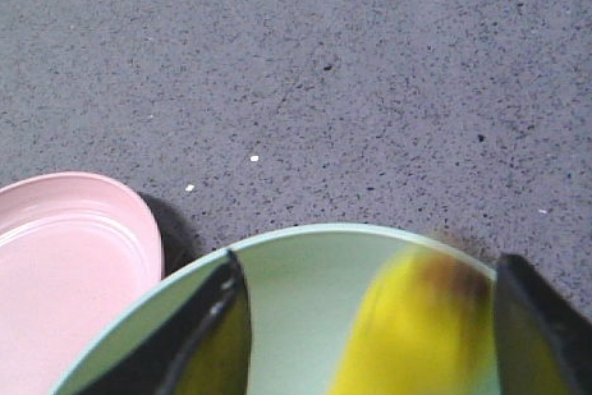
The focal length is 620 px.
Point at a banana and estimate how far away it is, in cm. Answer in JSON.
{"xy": [420, 350], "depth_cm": 19.1}
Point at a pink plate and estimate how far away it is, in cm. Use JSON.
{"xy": [55, 251], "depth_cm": 37.1}
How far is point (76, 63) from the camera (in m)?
0.517
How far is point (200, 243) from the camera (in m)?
0.356
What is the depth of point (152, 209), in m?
0.384
